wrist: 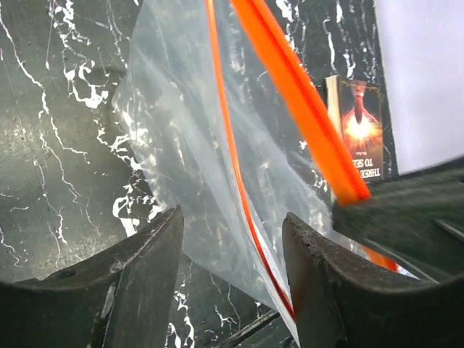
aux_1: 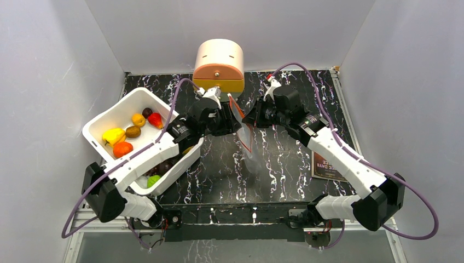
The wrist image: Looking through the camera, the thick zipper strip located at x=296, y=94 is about 11.1 cm away.
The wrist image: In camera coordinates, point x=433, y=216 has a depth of 11.1 cm.
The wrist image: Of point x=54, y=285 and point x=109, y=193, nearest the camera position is point x=54, y=285.
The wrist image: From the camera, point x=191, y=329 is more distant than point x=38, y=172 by 8.5 cm.
